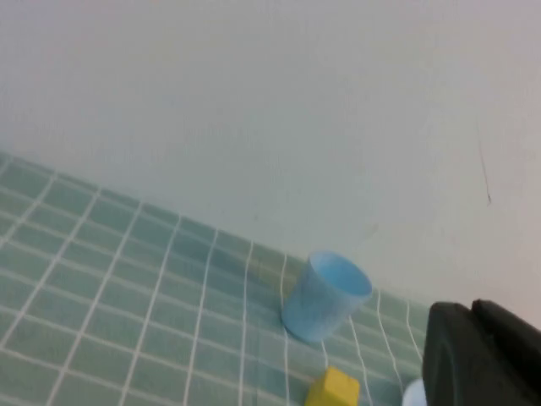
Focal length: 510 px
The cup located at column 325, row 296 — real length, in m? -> The overall length of the cup located at column 325, row 296 works out to 0.101 m.
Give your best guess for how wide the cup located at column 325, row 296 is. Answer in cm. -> The cup located at column 325, row 296 is approximately 6.2 cm in width.
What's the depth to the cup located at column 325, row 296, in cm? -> Looking through the camera, the cup located at column 325, row 296 is about 49.9 cm away.
